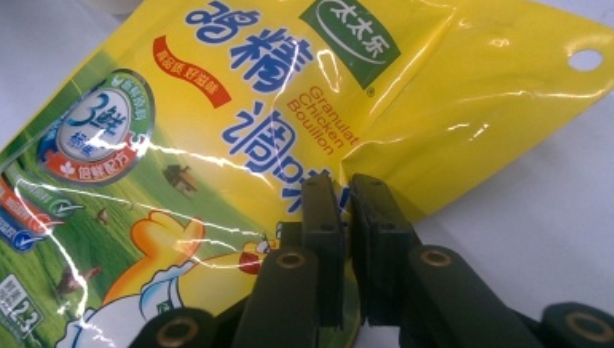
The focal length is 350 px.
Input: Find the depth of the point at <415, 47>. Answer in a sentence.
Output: That's 9.6 centimeters.
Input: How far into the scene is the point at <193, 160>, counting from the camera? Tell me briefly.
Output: 10.5 centimeters, roughly.
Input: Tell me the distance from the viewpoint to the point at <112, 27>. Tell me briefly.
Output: Around 15.4 centimeters.
